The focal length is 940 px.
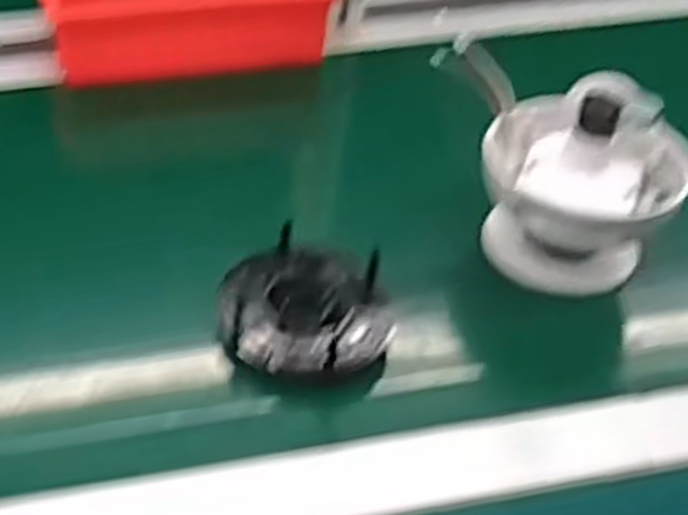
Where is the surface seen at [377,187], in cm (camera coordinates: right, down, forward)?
(3.0, -7.0, 94.3)

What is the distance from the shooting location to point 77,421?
515 mm

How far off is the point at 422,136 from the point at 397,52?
0.086m

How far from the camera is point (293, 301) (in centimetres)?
56.3

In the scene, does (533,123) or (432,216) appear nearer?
(533,123)

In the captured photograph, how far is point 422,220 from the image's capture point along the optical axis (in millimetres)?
942

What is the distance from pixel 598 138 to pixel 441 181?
335mm

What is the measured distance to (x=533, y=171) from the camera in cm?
60.1

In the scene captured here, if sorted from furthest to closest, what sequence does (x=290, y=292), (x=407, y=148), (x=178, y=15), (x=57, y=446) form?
1. (x=407, y=148)
2. (x=178, y=15)
3. (x=290, y=292)
4. (x=57, y=446)

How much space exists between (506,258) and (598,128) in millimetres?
103

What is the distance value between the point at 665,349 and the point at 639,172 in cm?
11.6

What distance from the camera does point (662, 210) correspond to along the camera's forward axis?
585 mm

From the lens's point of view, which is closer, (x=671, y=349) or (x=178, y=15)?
(x=671, y=349)

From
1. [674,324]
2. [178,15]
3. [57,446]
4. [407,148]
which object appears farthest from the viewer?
[407,148]

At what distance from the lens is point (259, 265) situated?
60.7cm

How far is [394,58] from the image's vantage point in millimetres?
869

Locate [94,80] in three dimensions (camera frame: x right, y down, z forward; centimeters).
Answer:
(-20.6, -14.7, 75.2)

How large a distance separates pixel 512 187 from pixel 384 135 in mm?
338

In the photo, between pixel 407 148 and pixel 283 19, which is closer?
pixel 283 19

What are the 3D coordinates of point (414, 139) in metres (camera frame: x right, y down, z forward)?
(0.064, -0.112, 0.909)

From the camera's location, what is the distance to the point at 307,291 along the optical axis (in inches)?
22.28

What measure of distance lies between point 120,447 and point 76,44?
358 mm

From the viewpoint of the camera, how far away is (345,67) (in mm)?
888
